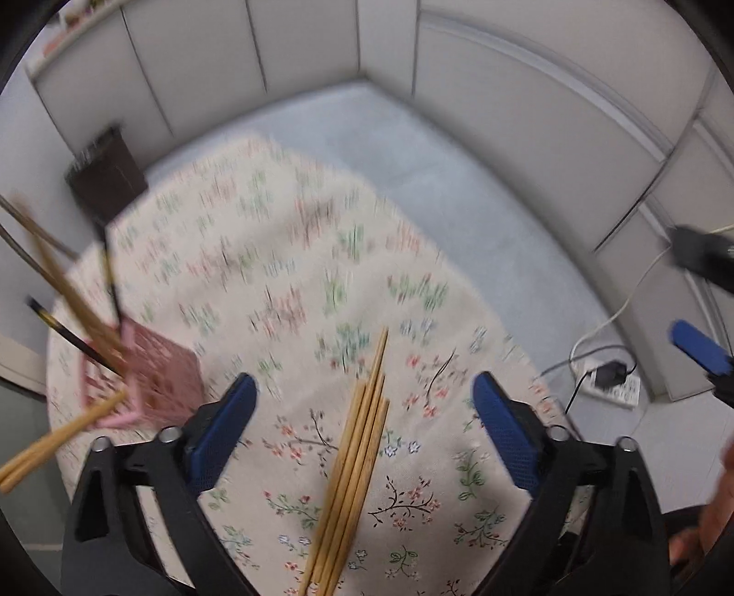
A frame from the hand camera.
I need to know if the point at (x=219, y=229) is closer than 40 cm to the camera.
yes
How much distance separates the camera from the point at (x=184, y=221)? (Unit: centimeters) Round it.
Depth: 30 cm.
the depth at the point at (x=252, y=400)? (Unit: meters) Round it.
Somewhere near 0.10 m.
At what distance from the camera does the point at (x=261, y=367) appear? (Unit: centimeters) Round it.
About 23 cm from the camera.
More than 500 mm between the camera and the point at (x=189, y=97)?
yes
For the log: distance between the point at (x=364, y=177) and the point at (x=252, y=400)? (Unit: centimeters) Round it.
They're about 70 cm apart.
